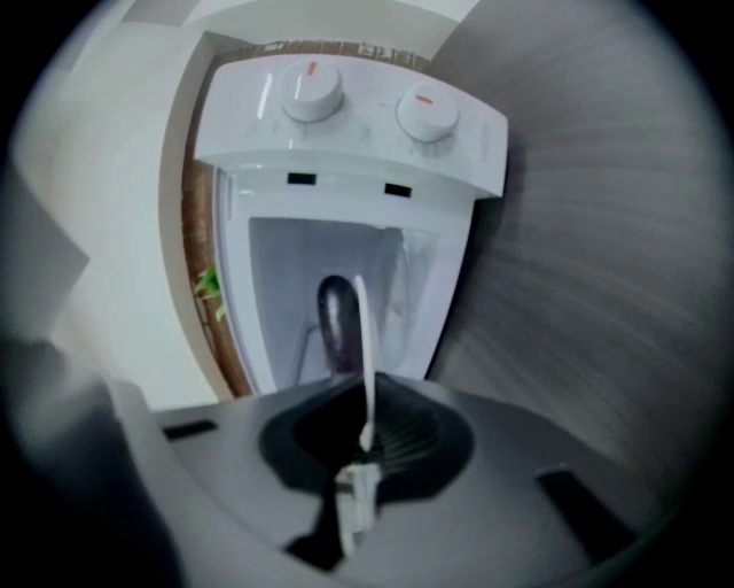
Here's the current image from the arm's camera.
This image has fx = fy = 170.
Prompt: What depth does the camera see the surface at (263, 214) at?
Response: ~11.8 centimeters

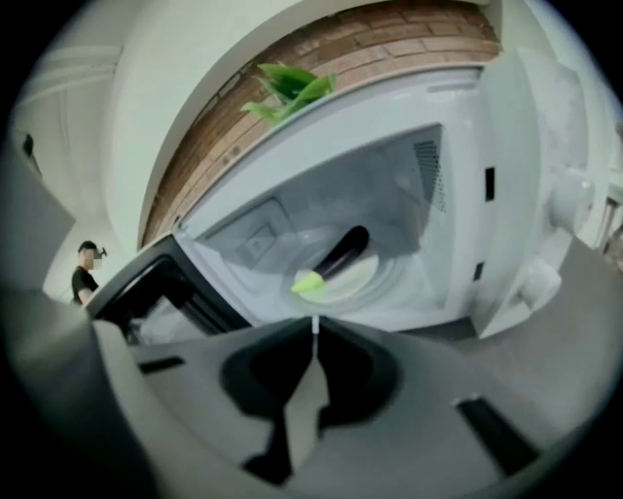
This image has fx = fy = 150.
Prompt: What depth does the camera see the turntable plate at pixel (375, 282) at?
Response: ~19.9 centimeters

